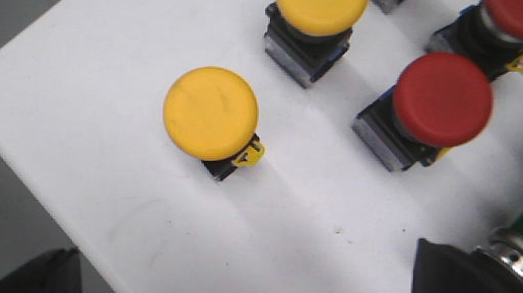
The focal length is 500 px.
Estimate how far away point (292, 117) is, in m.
0.270
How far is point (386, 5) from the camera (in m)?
0.272
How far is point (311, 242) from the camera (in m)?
0.260
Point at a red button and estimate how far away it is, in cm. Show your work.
Position in the image: (443, 91)
Edge pixels: (393, 99), (492, 99)
Span in pixels = 492 - 393 = 99 px
True span ~ 3.7 cm
Distance from the camera = focal length * true span / span in pixels = 500 * 3.7 / 99 = 18.7 cm
